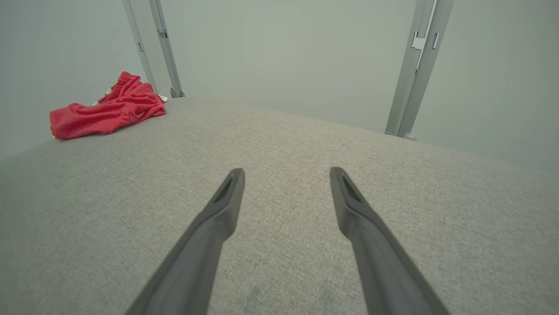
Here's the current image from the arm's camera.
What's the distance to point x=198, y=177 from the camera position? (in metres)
0.258 m
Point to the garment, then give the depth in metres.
x=107, y=109, 0.399 m
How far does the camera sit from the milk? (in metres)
milk not found
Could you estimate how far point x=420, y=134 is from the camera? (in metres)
0.609 m
